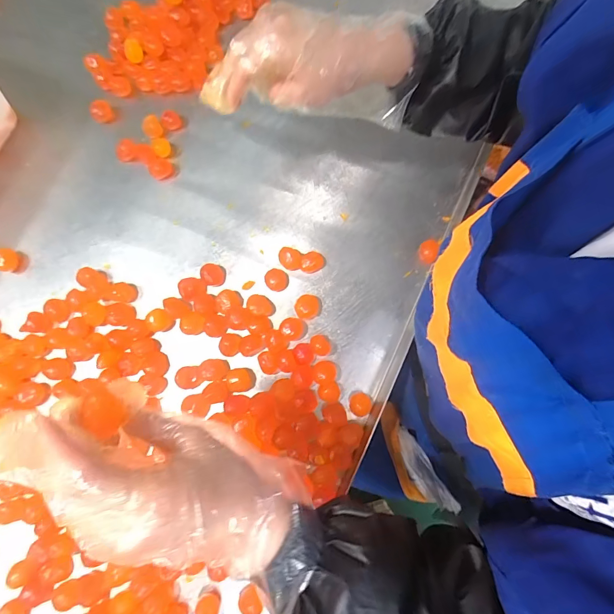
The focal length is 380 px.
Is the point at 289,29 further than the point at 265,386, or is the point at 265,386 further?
the point at 265,386

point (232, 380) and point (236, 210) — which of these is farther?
point (236, 210)

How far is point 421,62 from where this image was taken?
298 millimetres

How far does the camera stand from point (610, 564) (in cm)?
17.9

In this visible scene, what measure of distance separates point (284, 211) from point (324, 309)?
0.13m

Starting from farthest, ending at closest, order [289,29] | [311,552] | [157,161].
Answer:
[157,161]
[289,29]
[311,552]

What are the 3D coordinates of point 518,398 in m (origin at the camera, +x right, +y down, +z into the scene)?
(0.118, 0.051, 0.210)

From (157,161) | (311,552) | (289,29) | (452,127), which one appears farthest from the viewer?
(157,161)

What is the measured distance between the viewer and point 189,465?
19.8 cm

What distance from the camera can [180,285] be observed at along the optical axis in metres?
0.42

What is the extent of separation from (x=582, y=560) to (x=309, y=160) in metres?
0.44

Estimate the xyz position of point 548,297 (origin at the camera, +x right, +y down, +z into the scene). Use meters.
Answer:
(0.124, -0.005, 0.192)

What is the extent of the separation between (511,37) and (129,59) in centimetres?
44.8

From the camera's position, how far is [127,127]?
0.50 metres

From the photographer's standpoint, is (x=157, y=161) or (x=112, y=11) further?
(x=112, y=11)

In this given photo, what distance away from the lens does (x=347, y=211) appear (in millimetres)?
452

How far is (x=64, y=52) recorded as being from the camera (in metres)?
0.52

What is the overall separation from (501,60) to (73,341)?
0.49 metres

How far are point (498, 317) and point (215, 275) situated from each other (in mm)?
311

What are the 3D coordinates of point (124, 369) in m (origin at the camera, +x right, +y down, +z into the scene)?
(-0.196, 0.067, 0.402)

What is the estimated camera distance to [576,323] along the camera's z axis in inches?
7.08

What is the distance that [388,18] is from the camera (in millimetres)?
297

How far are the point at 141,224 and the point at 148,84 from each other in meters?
0.19
